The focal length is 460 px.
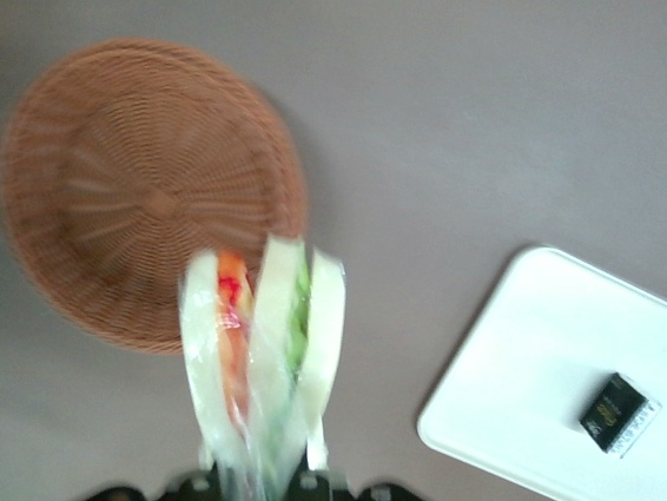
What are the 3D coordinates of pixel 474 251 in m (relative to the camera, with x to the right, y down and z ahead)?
(0.146, 0.002, 0.476)

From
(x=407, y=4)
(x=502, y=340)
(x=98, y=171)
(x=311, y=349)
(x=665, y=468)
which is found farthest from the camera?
(x=665, y=468)

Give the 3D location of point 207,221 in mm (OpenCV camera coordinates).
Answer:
(-128, -30, 465)

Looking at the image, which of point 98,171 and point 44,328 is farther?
point 44,328

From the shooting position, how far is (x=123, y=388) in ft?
1.730

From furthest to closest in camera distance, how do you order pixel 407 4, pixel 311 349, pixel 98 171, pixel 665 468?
pixel 665 468
pixel 98 171
pixel 407 4
pixel 311 349

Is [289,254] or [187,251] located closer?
[289,254]

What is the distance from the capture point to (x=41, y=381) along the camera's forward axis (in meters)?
0.529

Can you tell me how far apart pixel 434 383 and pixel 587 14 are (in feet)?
1.284

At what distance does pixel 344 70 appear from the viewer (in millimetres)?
439

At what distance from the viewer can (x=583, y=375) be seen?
504mm

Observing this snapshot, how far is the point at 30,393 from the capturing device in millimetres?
533

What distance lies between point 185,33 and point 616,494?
69.7cm

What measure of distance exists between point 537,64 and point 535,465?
1.444ft

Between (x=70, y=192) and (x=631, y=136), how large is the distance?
1.821 ft

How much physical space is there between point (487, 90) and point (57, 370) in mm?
561

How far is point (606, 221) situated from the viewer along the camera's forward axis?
1.524ft

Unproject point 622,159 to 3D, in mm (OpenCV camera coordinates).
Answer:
(281, -88, 450)

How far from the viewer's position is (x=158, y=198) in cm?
46.1

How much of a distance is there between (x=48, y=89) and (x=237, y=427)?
1.326ft

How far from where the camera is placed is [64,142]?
0.444m

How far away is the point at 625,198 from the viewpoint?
459mm

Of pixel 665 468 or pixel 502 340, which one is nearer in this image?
pixel 502 340
